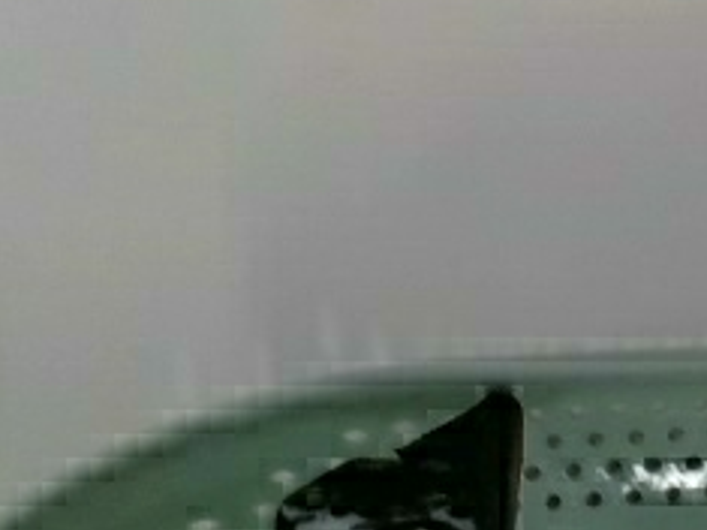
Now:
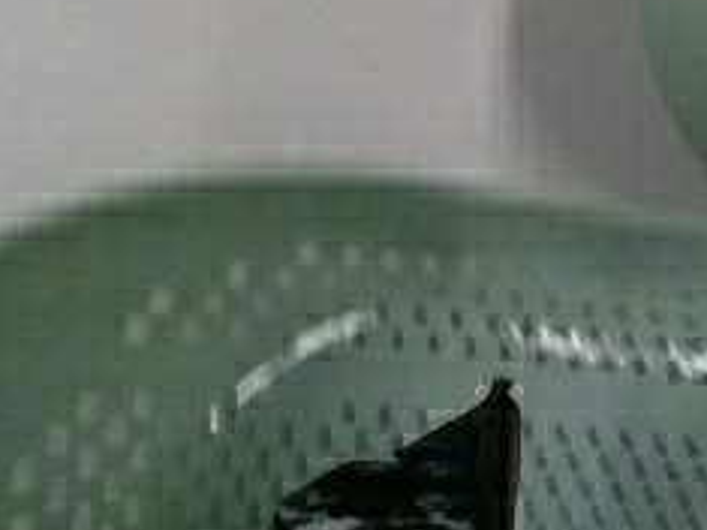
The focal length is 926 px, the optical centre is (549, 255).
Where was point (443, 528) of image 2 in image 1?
on the gripper
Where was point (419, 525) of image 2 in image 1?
on the gripper
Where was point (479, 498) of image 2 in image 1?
on the gripper
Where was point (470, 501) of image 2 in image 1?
on the gripper
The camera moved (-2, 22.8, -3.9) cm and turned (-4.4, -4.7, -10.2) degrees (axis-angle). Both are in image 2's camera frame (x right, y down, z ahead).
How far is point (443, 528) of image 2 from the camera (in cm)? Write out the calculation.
Same point in image 1: it moves with the camera, so can't triangulate
Estimated depth ≈ 10.5 cm
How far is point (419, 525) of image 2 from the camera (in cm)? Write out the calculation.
Same point in image 1: it moves with the camera, so can't triangulate
Estimated depth ≈ 10.6 cm
